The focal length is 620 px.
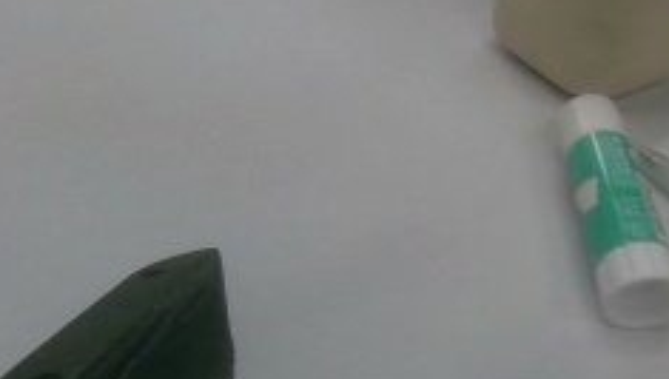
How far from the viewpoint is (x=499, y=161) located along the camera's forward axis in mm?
243

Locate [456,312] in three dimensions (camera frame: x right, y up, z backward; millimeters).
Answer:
(38, -38, -187)

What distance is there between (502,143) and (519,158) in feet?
0.034

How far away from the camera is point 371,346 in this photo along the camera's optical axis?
178mm

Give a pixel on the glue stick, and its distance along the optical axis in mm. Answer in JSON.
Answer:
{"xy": [619, 209], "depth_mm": 186}

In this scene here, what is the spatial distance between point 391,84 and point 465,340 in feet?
0.456

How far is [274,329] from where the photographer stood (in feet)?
0.604

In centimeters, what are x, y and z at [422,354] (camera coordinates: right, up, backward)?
(2.6, -4.8, -17.6)

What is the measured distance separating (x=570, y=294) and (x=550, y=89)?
12.5cm

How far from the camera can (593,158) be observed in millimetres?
207

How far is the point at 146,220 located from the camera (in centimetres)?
21.8

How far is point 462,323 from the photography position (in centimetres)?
18.4

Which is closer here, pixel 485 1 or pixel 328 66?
pixel 328 66

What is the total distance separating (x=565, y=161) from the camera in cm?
22.5

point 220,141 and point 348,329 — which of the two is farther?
point 220,141

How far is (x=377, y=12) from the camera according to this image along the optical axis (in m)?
0.333

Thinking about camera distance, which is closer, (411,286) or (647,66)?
(411,286)

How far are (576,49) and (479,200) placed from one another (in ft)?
0.278
